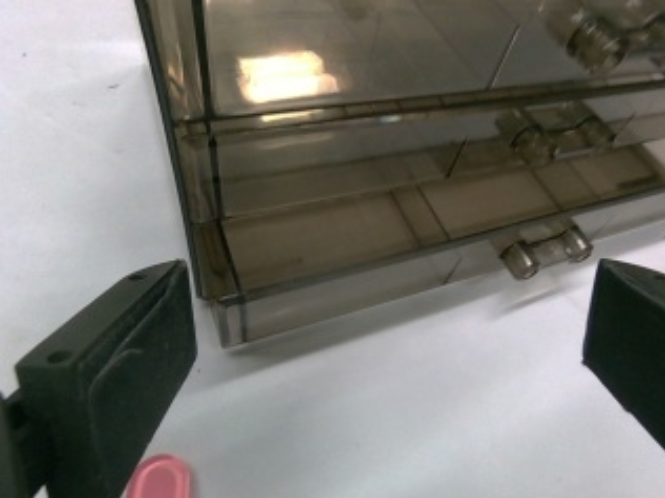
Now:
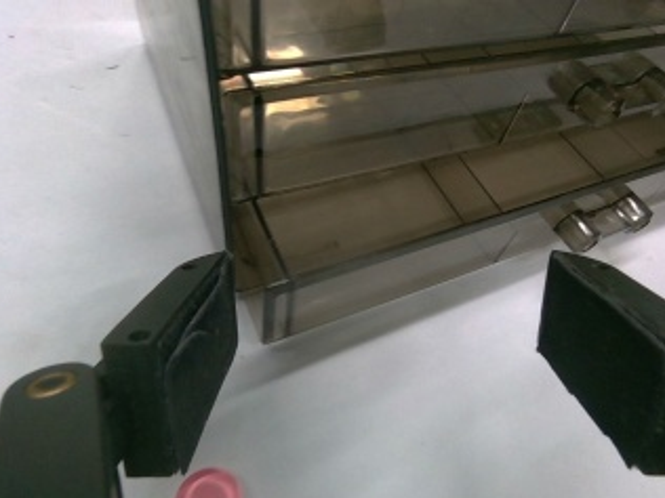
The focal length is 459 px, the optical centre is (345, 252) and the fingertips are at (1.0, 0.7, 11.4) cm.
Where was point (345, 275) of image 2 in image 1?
[295, 291]
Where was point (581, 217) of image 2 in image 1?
[524, 247]
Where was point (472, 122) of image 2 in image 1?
[427, 157]
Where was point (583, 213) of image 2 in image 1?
[526, 244]
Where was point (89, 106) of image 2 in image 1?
[89, 122]
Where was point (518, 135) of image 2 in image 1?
[466, 171]
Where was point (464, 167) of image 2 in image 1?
[420, 196]
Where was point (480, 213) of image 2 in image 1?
[436, 238]
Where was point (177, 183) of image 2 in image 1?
[162, 197]
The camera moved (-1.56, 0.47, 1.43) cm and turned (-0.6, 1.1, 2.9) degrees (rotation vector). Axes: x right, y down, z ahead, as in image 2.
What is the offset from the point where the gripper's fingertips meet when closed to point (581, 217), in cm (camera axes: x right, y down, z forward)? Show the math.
In image 1: (524, 247)
Lens distortion: small
Without the rotation = (524, 247) rotated by (0.6, -1.1, -2.9) degrees = (513, 233)
Shift in x = 513 - 581 = -68 px
Pixels from centre = 513 - 345 = 168 px
Depth = (focal length × move right - pixels from centre × move ahead) / shift = (459 × (-1.56) - 168 × 1.43) / (-68) = (-716.04 - 240.24) / (-68) = -956.28 / (-68) = 14.1 cm
Right of the camera = (x - centre x) × depth / focal length = (581 - 345) × 14.1 / 459 = 7.2 cm
Down from the camera = (y - centre y) × depth / focal length = (217 - 252) × 14.1 / 459 = -1.1 cm
Offset = (right, down, depth) - fingertips = (7.2, -1.1, 14.1) - (1.0, 0.7, 11.4) = (6.2, -1.8, 2.7) cm
Would closing now pinch that exact spot? no
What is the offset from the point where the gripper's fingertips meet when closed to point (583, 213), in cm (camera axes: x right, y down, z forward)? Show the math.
In image 1: (526, 244)
Lens distortion: small
Without the rotation = (526, 244) rotated by (0.6, -1.1, -2.9) degrees = (515, 230)
Shift in x = 515 - 583 = -68 px
Pixels from centre = 515 - 345 = 170 px
Depth = (focal length × move right - pixels from centre × move ahead) / shift = (459 × (-1.56) - 170 × 1.43) / (-68) = (-716.04 - 243.1) / (-68) = -959.14 / (-68) = 14.1 cm
Right of the camera = (x - centre x) × depth / focal length = (583 - 345) × 14.1 / 459 = 7.3 cm
Down from the camera = (y - centre y) × depth / focal length = (213 - 252) × 14.1 / 459 = -1.2 cm
Offset = (right, down, depth) - fingertips = (7.3, -1.2, 14.1) - (1.0, 0.7, 11.4) = (6.3, -1.9, 2.7) cm
Would closing now pinch that exact spot? no
